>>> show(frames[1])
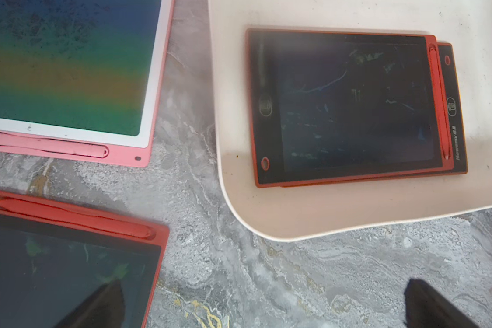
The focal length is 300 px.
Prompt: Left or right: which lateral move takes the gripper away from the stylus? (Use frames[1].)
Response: right

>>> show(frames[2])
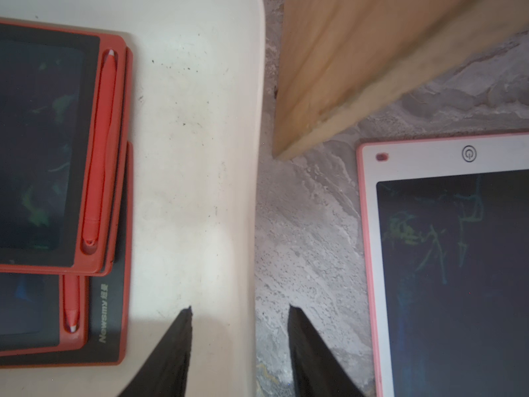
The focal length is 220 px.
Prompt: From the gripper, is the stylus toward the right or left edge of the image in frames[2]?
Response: left

